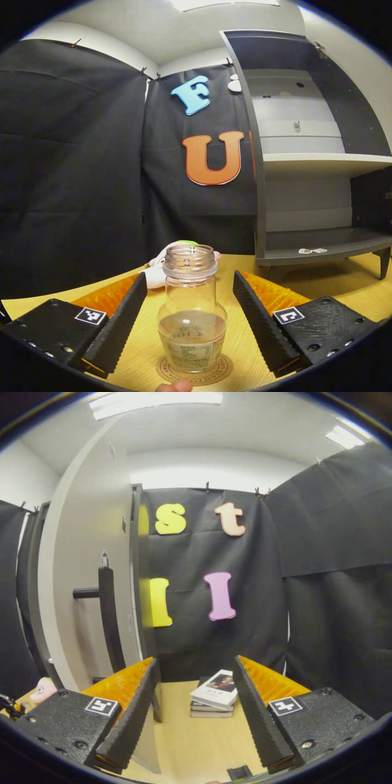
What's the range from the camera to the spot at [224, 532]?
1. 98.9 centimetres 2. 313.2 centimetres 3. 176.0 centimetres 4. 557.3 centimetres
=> 1
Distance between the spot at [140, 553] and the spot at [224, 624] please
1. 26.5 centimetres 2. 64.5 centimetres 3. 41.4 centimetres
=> 2
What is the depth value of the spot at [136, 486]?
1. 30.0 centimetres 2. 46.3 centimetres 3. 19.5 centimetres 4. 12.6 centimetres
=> 2
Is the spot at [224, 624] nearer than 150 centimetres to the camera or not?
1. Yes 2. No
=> 1
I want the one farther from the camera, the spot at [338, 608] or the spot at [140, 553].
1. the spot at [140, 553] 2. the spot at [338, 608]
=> 2
